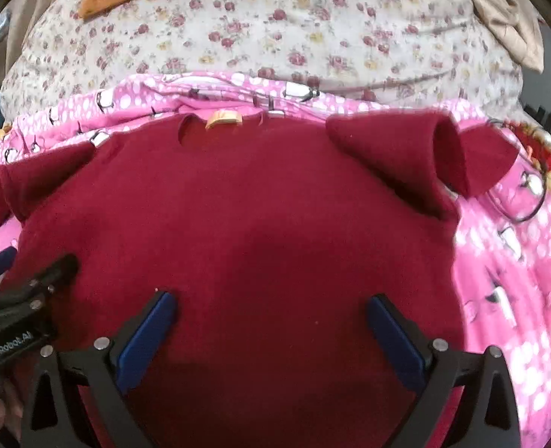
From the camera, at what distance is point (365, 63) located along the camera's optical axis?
0.905ft

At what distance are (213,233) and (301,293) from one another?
0.064 metres

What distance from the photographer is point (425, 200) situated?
0.126 metres

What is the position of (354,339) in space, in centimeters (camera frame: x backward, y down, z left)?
(-9.3, 5.3, -3.7)

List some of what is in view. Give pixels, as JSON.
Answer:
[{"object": "floral quilt", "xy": [280, 29]}]

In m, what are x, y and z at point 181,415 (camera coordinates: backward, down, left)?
(-0.068, 0.084, 0.041)

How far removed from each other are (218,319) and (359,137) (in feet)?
0.550

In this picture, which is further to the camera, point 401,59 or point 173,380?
point 401,59

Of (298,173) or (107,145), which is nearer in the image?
(298,173)

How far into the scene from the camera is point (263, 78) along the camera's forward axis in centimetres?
27.4

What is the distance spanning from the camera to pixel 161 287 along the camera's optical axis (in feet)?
0.363

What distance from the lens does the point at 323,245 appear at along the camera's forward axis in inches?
5.06

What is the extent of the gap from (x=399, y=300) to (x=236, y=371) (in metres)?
0.086

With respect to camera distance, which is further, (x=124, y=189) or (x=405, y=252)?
(x=124, y=189)

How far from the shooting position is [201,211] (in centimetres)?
14.9

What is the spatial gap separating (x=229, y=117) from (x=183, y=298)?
222mm

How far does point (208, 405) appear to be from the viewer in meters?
0.073

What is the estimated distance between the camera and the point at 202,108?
29.4 centimetres
